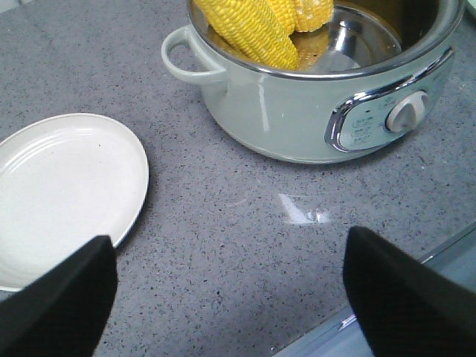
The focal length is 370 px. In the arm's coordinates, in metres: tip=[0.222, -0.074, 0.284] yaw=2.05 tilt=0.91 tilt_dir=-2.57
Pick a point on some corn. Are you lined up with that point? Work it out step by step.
Corn: pixel (248, 25)
Going straight down, the gripper lands at: (253, 331)
Error right in the image ≈ 0.009 m
Error up in the image ≈ 0.219 m
Image right, in the arm's axes = (cos(yaw), sin(yaw)) = (cos(2.05), sin(2.05)) = (-0.461, 0.887)
Image up, in the arm's axes = (-sin(yaw), cos(yaw)) = (-0.887, -0.461)
Move = error right × image right + error up × image up = 0.009 × (-0.461, 0.887) + 0.219 × (-0.887, -0.461) = (-0.198, -0.093) m
Target = tip + move = (0.222, -0.074) + (-0.198, -0.093) = (0.024, -0.167) m
Distance to move = √((-0.198)² + (-0.093)²) = 0.219 m
Lined up (within 0.02 m)? 0.219 ≥ 0.02, so no
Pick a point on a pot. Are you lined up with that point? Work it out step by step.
Pot: pixel (335, 111)
Going straight down, the gripper lands at: (253, 331)
Error right in the image ≈ 0.072 m
Error up in the image ≈ 0.146 m
Image right, in the arm's axes = (cos(yaw), sin(yaw)) = (cos(2.05), sin(2.05)) = (-0.461, 0.887)
Image up, in the arm's axes = (-sin(yaw), cos(yaw)) = (-0.887, -0.461)
Move = error right × image right + error up × image up = 0.072 × (-0.461, 0.887) + 0.146 × (-0.887, -0.461) = (-0.163, -0.003) m
Target = tip + move = (0.222, -0.074) + (-0.163, -0.003) = (0.059, -0.077) m
Distance to move = √((-0.163)² + (-0.003)²) = 0.163 m
Lined up (within 0.02 m)? 0.163 ≥ 0.02, so no
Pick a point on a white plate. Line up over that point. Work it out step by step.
White plate: pixel (75, 169)
Going straight down, the gripper lands at: (253, 331)
Error right in the image ≈ -0.189 m
Error up in the image ≈ 0.166 m
Image right, in the arm's axes = (cos(yaw), sin(yaw)) = (cos(2.05), sin(2.05)) = (-0.461, 0.887)
Image up, in the arm's axes = (-sin(yaw), cos(yaw)) = (-0.887, -0.461)
Move = error right × image right + error up × image up = -0.189 × (-0.461, 0.887) + 0.166 × (-0.887, -0.461) = (-0.060, -0.244) m
Target = tip + move = (0.222, -0.074) + (-0.060, -0.244) = (0.162, -0.318) m
Distance to move = √((-0.060)² + (-0.244)²) = 0.251 m
Lined up before the move (within 0.02 m)? 0.251 ≥ 0.02, so no
